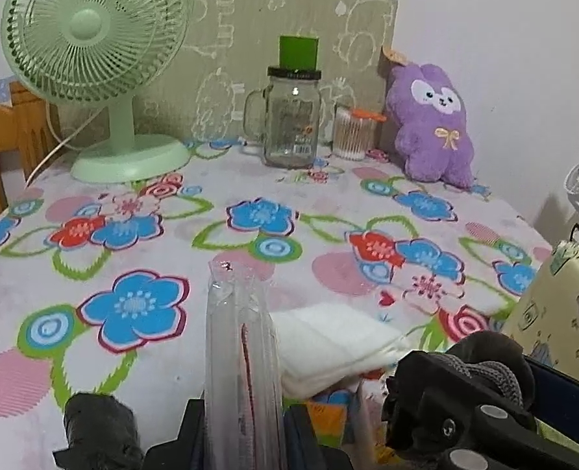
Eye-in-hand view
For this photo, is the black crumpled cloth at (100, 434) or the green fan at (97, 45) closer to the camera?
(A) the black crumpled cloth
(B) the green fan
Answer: A
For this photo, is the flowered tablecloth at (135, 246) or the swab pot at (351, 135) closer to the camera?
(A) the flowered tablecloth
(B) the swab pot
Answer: A
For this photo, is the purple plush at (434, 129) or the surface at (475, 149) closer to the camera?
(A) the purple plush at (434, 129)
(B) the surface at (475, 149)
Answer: A
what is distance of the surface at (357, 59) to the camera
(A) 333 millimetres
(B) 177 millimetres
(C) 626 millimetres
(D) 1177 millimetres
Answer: C
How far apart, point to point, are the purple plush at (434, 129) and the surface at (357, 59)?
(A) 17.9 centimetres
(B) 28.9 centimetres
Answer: A
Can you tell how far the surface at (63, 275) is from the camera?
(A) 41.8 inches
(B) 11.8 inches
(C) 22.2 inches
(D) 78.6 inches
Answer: B
